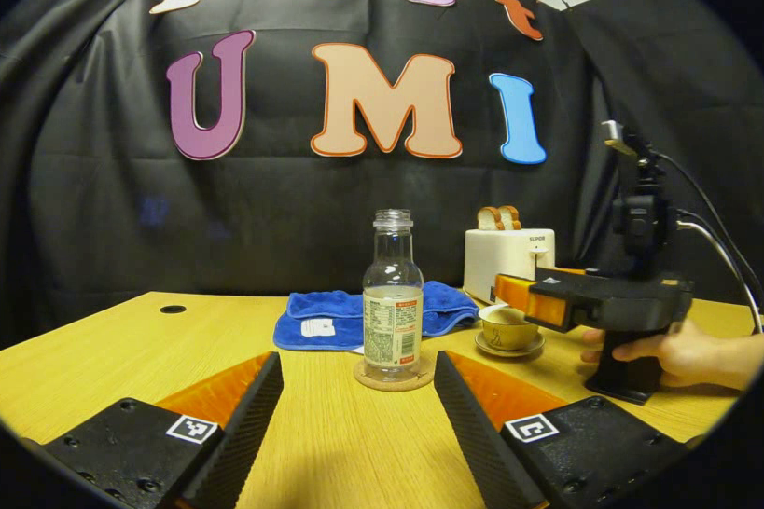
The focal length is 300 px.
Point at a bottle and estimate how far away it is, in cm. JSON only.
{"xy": [394, 298], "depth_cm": 26.5}
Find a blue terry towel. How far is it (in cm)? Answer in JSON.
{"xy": [319, 323], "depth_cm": 43.6}
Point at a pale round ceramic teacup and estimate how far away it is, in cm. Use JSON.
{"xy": [510, 333], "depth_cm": 28.7}
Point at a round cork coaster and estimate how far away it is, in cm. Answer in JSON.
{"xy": [423, 378], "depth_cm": 27.7}
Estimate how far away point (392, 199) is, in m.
0.625
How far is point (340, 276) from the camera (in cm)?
64.0
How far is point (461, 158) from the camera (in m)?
0.639
